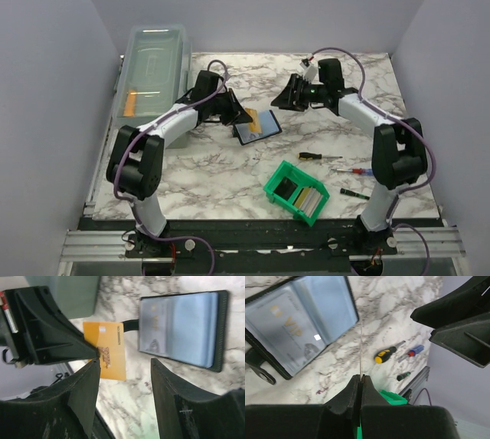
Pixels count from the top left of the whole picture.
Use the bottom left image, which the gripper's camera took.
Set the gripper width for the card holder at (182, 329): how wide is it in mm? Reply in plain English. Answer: About 99 mm.
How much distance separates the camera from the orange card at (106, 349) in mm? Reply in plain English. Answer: Approximately 226 mm.
